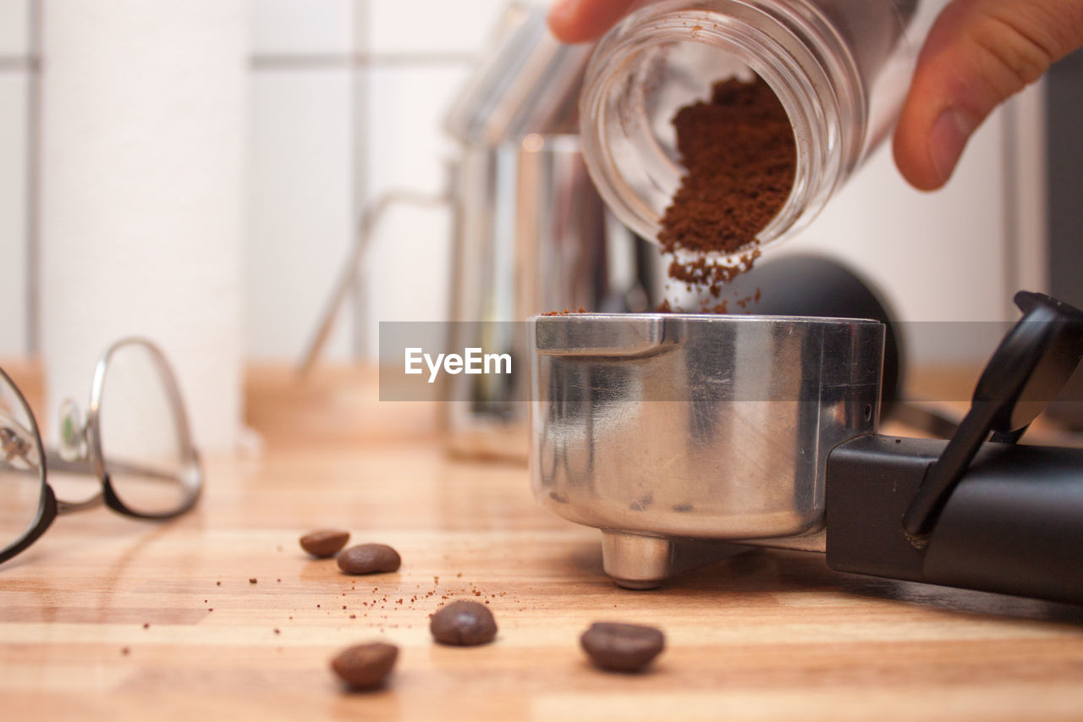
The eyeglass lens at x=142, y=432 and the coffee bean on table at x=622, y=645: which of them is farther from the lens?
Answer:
The eyeglass lens
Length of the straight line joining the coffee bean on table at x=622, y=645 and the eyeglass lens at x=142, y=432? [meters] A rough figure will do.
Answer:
0.15 meters
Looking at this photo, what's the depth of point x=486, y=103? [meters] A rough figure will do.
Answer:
0.30 meters
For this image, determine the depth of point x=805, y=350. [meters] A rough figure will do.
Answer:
0.17 meters
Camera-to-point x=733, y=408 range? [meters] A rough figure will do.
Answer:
0.16 meters
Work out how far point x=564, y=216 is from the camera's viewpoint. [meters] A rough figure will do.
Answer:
0.31 meters
